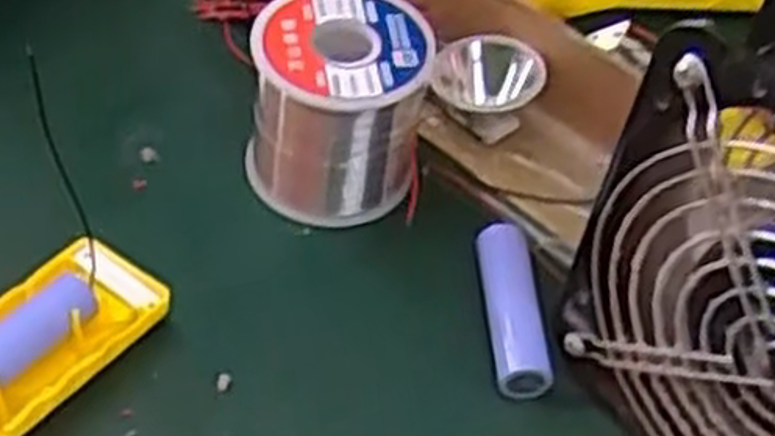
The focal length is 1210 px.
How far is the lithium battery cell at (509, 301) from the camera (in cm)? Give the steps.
Edge pixels: (499, 222), (528, 400)
Actual span ≈ 6.4 cm
Span in pixels = sqrt((528 - 499)^2 + (400 - 222)^2) = 180 px
Distance from the camera = focal length * actual span / span in pixels = 1210 * 6.4 / 180 = 43.0 cm
